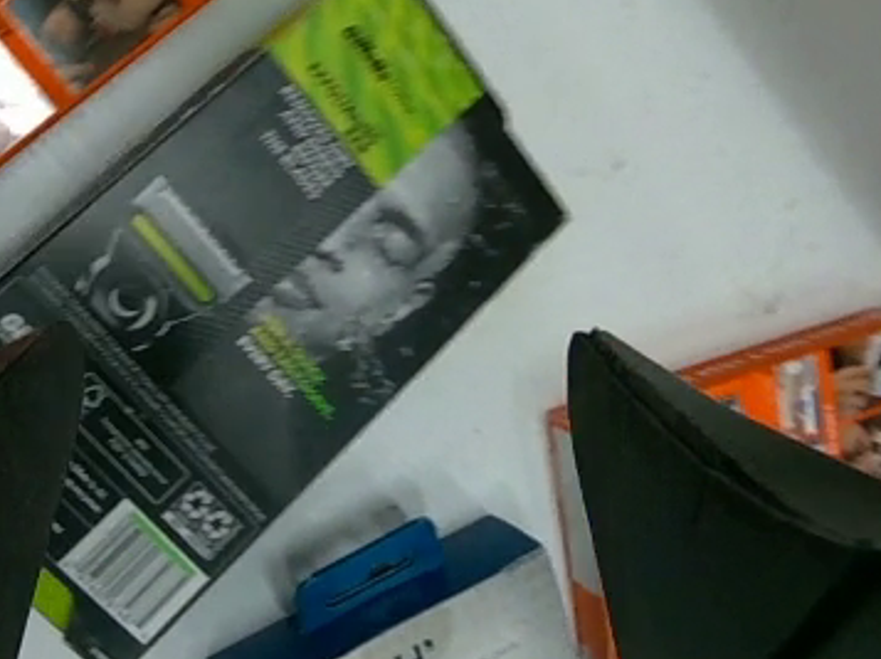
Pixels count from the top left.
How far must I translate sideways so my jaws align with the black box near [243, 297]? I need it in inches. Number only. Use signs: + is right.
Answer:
-1.0
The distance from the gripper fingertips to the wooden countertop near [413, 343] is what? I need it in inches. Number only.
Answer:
not found
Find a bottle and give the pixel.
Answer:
not visible
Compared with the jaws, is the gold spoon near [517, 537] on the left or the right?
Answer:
gold spoon not visible
